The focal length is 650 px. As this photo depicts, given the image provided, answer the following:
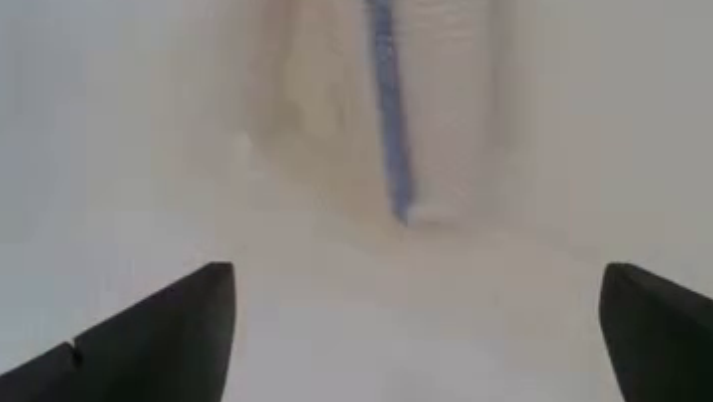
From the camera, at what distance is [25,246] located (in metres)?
0.312

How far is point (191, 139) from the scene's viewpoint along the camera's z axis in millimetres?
258

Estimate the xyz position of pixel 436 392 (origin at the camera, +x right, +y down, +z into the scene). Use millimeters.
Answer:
(33, 78, 265)

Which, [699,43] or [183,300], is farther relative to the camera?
[699,43]

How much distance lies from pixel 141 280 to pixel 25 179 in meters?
0.072

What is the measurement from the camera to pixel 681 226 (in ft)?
0.678

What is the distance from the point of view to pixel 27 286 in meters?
0.318

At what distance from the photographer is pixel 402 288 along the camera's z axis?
0.826 feet

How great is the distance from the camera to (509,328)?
24.3 centimetres

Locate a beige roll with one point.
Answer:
(392,7)

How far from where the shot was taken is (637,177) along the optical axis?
0.675 feet

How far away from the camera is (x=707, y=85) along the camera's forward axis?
0.189 m

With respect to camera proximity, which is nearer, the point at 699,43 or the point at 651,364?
the point at 651,364

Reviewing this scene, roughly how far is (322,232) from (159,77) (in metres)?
0.087

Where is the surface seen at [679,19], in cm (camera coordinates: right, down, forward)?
(9.2, -5.2, 18.5)

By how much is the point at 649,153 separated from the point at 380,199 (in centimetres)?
9.1

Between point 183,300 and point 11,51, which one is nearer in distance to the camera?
point 183,300

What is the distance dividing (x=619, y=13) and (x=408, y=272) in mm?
116
